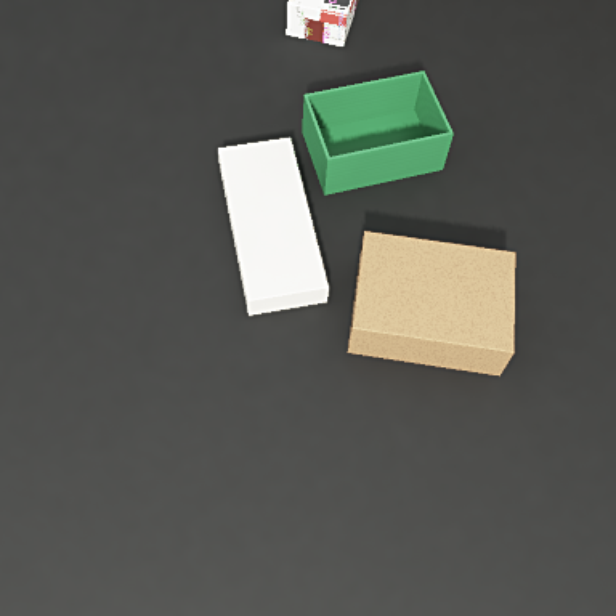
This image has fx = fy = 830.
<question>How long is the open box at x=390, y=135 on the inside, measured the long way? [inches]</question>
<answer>3.5</answer>
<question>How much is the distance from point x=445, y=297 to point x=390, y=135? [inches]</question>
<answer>6.5</answer>
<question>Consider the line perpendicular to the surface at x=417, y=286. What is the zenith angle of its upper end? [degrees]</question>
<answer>0</answer>
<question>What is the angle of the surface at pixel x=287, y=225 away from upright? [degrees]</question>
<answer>90</answer>
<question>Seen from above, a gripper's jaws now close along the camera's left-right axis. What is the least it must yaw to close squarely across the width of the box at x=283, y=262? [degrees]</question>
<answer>17</answer>
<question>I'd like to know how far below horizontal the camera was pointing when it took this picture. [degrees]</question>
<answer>64</answer>
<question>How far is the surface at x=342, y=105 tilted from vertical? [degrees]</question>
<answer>0</answer>
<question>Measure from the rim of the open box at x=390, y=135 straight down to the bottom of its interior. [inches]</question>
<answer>1.7</answer>
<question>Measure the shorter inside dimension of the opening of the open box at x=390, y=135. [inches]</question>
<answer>2.3</answer>
